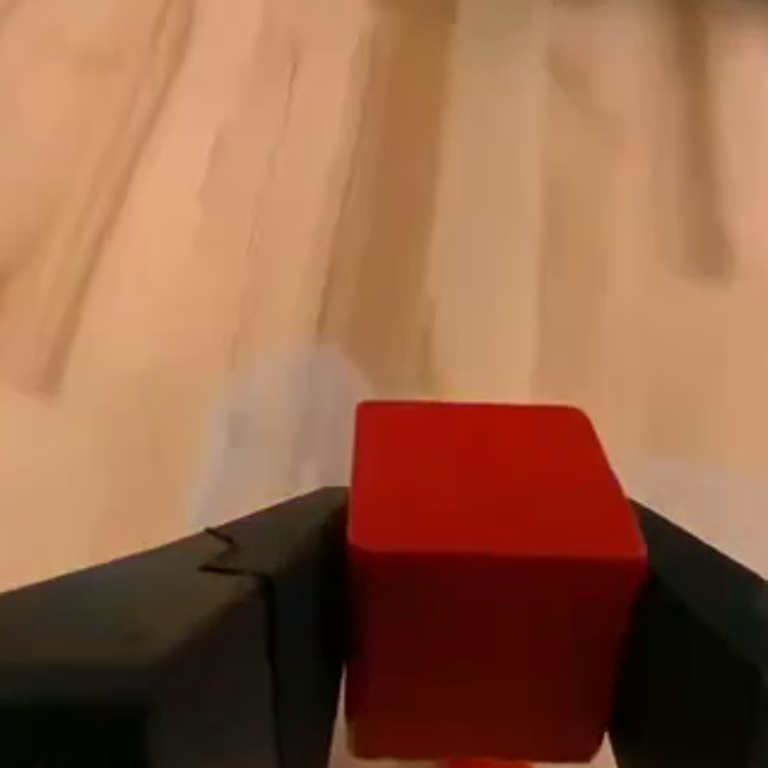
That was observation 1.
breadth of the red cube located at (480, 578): 0.030 metres.
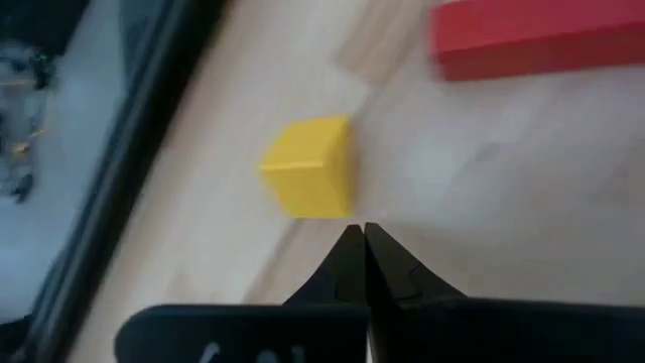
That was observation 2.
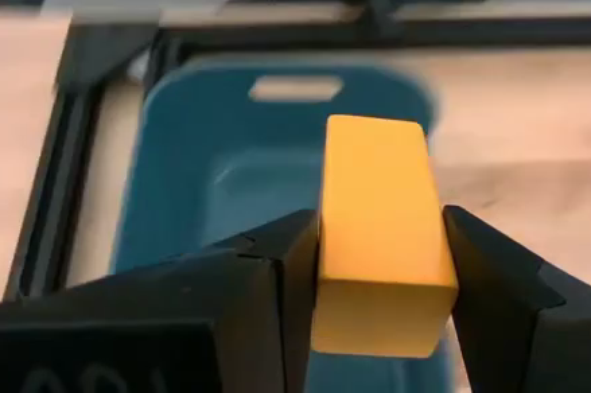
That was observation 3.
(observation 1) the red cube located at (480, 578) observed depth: 0.081 metres.
